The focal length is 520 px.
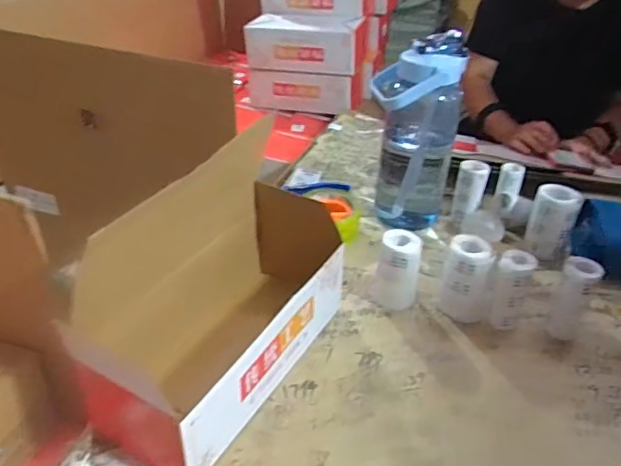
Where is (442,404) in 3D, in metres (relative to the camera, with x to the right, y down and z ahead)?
(0.147, 0.192, 0.584)

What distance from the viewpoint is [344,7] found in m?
1.51

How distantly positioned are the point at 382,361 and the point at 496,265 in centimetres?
18.4

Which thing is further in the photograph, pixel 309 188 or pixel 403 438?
pixel 309 188

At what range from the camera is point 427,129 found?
2.648 ft

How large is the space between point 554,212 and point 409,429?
418 millimetres

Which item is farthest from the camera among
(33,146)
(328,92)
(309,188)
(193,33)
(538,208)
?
(193,33)

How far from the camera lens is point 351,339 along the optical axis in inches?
25.62

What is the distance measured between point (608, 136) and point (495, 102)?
0.976 feet

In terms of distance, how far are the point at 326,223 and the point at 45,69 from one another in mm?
798

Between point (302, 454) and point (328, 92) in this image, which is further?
point (328, 92)

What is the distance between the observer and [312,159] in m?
1.12

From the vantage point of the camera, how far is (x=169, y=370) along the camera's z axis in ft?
1.95

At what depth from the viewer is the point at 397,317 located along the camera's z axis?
69.2 cm

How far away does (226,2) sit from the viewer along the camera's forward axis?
6.628 feet

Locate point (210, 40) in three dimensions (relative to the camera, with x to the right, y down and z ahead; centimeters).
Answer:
(-40.3, -77.6, 210.3)

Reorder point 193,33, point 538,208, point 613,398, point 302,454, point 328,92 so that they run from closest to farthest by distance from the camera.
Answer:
1. point 302,454
2. point 613,398
3. point 538,208
4. point 328,92
5. point 193,33

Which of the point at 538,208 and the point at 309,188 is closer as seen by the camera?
the point at 538,208

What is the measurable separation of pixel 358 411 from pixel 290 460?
0.09m

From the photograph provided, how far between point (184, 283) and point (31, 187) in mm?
786

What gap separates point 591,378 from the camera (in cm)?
61.8

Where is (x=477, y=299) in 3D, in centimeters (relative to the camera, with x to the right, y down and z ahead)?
(21.5, 8.5, 67.2)

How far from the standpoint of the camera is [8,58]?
105.6cm
